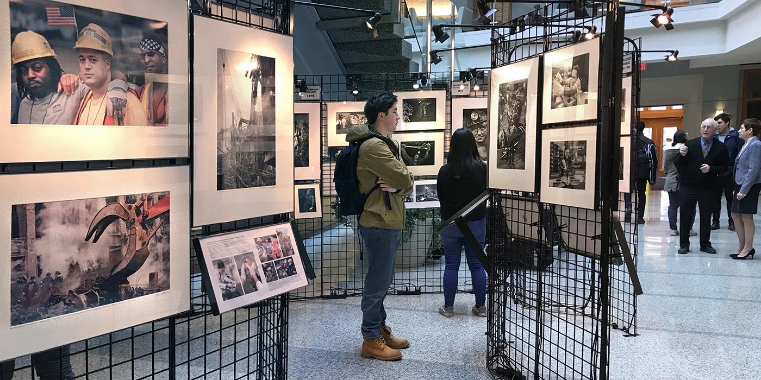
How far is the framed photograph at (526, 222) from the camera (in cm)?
274.2
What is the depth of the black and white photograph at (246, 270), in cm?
206.4
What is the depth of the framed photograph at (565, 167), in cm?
231.2
